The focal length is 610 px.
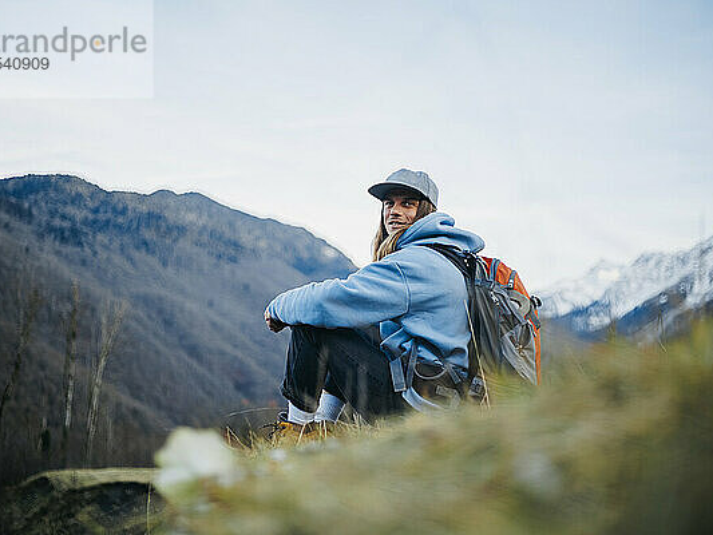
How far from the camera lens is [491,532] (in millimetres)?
762

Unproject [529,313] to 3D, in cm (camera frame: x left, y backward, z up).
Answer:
(-96, -338, -26)

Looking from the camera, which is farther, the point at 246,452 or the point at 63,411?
the point at 63,411

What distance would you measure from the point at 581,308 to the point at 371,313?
1100 mm

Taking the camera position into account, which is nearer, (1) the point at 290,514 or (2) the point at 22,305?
(1) the point at 290,514

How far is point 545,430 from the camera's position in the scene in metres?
1.04

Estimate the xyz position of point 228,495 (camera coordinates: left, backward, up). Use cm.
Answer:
(23, -107, -40)

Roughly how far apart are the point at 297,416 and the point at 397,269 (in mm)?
932

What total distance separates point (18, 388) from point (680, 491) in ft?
231

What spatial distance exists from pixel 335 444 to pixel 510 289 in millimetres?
1993

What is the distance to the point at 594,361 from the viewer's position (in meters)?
1.42

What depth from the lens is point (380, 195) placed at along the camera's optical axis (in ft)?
15.0

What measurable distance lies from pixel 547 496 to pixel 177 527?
684 mm

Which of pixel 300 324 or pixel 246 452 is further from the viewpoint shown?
pixel 300 324

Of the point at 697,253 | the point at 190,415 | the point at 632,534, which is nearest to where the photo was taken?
the point at 632,534

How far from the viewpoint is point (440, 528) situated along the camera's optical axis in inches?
31.2

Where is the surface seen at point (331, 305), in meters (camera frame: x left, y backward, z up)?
(0.13, -3.06, -0.19)

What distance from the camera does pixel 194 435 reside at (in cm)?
126

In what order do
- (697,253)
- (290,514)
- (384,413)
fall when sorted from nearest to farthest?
(290,514) → (697,253) → (384,413)

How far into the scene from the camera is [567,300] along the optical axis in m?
2.62

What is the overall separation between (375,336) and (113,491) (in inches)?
114

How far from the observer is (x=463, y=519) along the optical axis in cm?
80

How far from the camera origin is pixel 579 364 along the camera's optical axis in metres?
1.61
